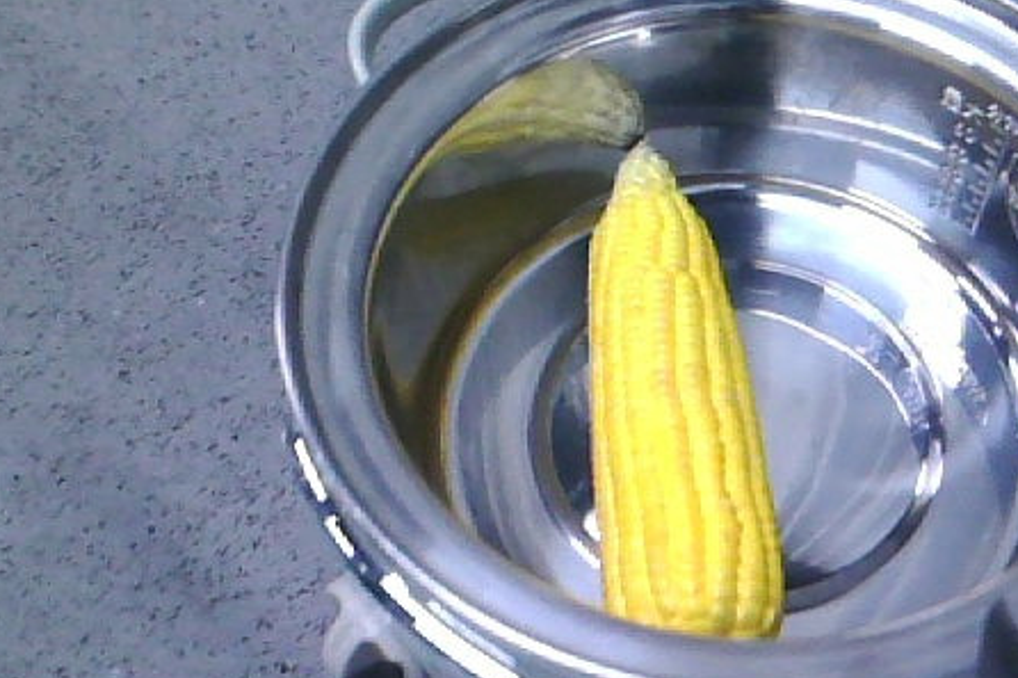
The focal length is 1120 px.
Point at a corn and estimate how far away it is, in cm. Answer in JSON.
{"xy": [685, 501], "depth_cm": 29.2}
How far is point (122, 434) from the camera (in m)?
0.412
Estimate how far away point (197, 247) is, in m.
0.455
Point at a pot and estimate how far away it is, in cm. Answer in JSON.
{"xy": [968, 247], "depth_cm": 36.1}
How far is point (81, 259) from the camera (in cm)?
45.1
